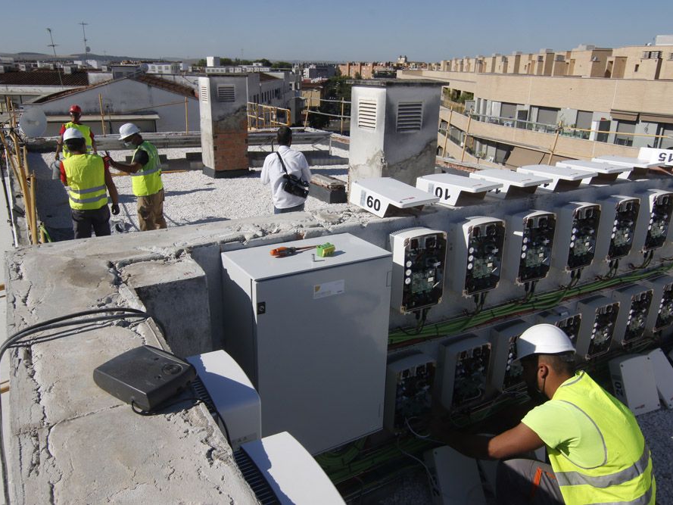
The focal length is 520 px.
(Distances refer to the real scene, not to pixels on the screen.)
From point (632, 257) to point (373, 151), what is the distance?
333 cm

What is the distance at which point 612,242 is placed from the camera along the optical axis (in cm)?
546

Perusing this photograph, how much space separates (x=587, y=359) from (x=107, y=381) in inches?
213

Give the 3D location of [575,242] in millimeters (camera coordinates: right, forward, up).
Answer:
(2320, 5096, 95)

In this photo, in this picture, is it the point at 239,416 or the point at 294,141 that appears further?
the point at 294,141

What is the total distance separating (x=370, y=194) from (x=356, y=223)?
1.09ft

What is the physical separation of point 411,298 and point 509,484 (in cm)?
149

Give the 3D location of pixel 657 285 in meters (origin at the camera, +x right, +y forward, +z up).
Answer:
(3.86, 6.32, -0.39)

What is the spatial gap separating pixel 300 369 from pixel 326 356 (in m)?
0.20

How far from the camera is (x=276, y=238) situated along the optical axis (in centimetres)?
380

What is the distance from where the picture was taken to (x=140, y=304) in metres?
2.78

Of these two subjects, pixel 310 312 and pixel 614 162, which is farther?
pixel 614 162

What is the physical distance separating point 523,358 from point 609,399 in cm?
49

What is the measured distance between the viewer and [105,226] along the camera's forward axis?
5905 mm

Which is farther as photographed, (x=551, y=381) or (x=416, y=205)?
(x=416, y=205)

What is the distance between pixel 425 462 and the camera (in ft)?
15.0

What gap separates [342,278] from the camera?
3.43 m

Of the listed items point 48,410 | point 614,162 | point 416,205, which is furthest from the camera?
point 614,162

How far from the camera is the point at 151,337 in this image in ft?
8.16

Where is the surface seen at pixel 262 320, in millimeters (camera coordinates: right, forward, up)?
(-457, 3215, -419)

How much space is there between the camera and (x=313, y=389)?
3587mm

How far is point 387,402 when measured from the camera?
14.4ft

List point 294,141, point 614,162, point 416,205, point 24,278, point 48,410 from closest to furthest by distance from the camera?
point 48,410
point 24,278
point 416,205
point 614,162
point 294,141
